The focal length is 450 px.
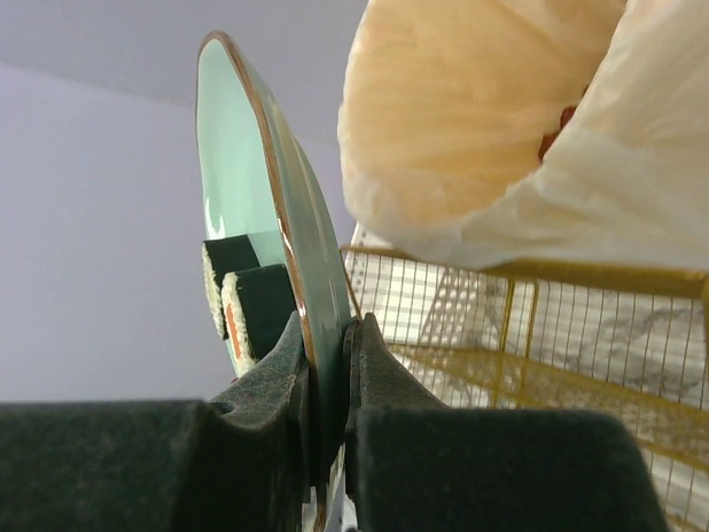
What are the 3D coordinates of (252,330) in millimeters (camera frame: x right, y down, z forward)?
(-36, 23, 161)

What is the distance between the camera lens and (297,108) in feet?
2.372

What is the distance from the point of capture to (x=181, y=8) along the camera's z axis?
0.611m

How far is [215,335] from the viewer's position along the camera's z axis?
28.17 inches

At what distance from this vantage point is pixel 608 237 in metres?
0.197

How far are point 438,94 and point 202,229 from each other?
462mm

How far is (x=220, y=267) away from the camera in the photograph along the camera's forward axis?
0.211m

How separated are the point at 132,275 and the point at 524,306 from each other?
1.778ft

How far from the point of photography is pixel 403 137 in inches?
14.04

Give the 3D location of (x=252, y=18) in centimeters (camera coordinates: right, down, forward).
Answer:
(-14.3, -34.8, 62.8)

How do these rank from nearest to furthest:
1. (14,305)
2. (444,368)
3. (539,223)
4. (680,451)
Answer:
1. (539,223)
2. (680,451)
3. (444,368)
4. (14,305)

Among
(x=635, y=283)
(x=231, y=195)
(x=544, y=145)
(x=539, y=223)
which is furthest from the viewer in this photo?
(x=544, y=145)

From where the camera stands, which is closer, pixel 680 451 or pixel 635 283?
pixel 635 283

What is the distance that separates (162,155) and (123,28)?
0.176 m

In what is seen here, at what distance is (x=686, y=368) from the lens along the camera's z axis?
0.342 m

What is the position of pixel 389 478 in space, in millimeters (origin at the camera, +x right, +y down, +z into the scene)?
(2, 15, 32)

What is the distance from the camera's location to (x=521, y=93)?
412mm

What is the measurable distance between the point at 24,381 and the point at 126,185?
0.983 ft

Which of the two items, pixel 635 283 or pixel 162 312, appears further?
pixel 162 312

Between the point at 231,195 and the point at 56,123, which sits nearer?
the point at 231,195

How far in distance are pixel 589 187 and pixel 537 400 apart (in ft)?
1.087

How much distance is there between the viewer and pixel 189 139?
0.708m

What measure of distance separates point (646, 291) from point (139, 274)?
662 mm
